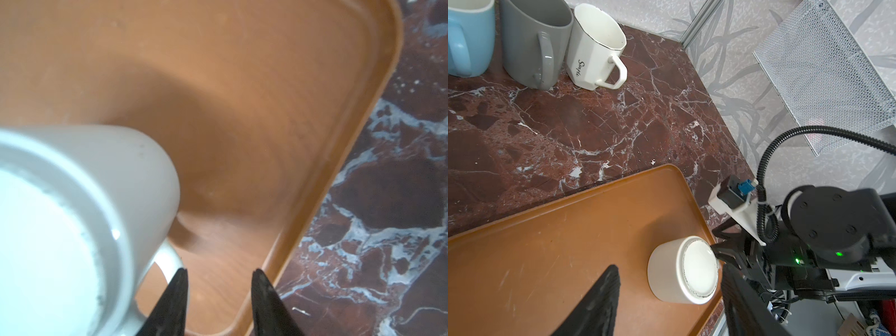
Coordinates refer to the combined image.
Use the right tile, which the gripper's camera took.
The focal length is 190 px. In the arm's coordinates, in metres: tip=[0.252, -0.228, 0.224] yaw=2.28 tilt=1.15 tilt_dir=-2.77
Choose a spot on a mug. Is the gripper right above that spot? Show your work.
Mug: at (682, 270)
Where the gripper would land: (570, 290)
Gap right in the picture: about 0.119 m
Gap up in the picture: about 0.020 m
Picture right, in the arm's axes = (cos(yaw), sin(yaw)) = (cos(2.28), sin(2.28)) = (-0.651, 0.759)
Picture up, in the arm's axes = (-sin(yaw), cos(yaw)) = (-0.759, -0.651)
Move = gap right * picture right + gap up * picture up = 0.119 * (-0.651, 0.759) + 0.020 * (-0.759, -0.651) = (-0.093, 0.077) m
New position = tip + move = (0.252, -0.228) + (-0.093, 0.077) = (0.159, -0.151) m
Distance to move = sqrt((-0.093)^2 + 0.077^2) = 0.121 m
Lined up (within 0.02 m)? 0.121 >= 0.02, so no
